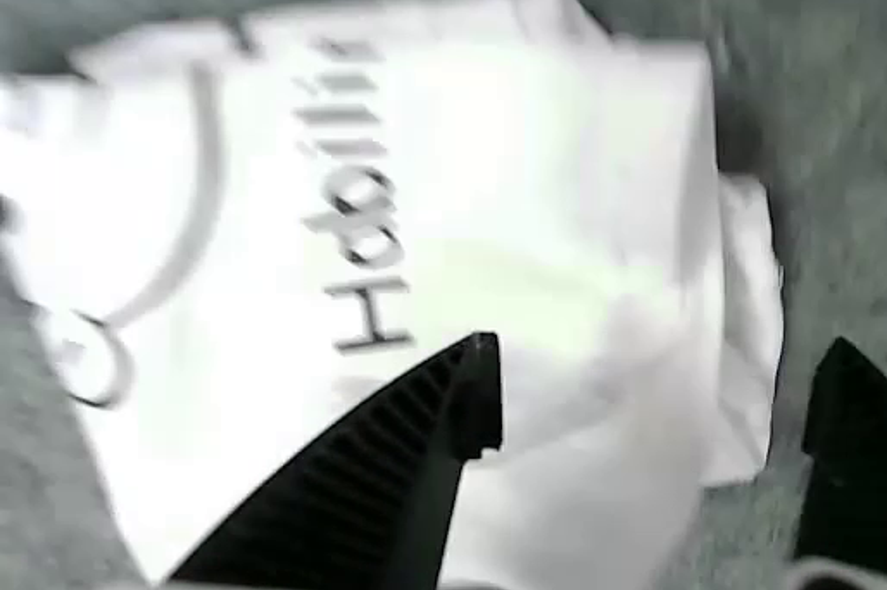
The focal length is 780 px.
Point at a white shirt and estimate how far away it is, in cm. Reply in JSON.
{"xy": [430, 202], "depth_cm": 18.9}
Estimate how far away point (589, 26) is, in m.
0.179
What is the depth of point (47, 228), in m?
0.189
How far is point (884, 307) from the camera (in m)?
0.208
